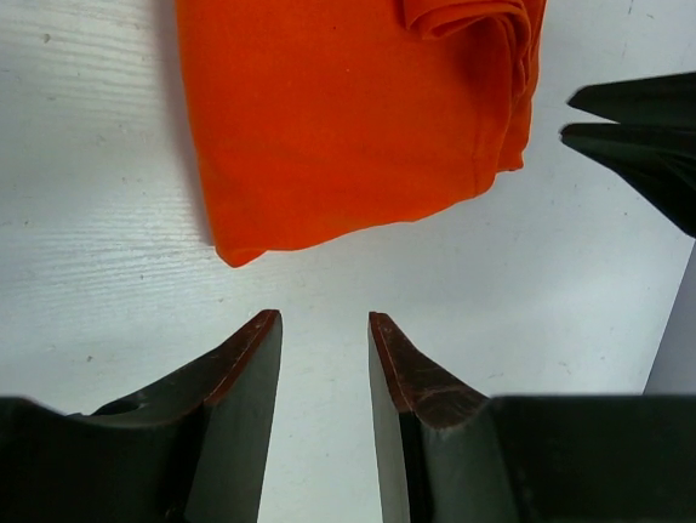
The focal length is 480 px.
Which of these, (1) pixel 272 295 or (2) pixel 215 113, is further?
(1) pixel 272 295

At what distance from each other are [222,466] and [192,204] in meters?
0.166

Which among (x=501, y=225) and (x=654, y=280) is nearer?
(x=501, y=225)

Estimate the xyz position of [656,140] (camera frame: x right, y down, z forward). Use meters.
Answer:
(0.115, -0.045, 0.178)

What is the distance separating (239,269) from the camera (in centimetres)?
25.2

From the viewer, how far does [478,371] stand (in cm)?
41.0

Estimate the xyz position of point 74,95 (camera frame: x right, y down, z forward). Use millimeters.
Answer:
(-109, -66, 187)

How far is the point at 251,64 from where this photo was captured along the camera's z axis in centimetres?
19.1

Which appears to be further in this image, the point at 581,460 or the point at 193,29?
the point at 193,29

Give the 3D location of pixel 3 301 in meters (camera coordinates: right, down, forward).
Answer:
(-0.145, 0.017, 0.195)

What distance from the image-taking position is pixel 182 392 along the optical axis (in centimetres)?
8.3

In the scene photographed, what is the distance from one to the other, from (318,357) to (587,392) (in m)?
0.398

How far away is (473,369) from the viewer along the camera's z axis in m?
0.406

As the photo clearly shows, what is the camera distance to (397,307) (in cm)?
32.9

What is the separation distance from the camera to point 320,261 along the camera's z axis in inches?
11.05

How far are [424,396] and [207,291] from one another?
0.609 ft

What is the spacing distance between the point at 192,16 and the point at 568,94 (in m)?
0.290

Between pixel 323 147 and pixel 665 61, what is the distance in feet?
1.230

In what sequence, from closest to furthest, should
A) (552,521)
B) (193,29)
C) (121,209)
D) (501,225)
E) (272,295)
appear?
1. (552,521)
2. (193,29)
3. (121,209)
4. (272,295)
5. (501,225)

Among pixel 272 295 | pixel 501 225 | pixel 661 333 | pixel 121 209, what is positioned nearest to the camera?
pixel 121 209

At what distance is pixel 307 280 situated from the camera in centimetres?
28.0

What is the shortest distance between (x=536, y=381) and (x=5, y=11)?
483 mm

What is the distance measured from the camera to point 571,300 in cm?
46.1
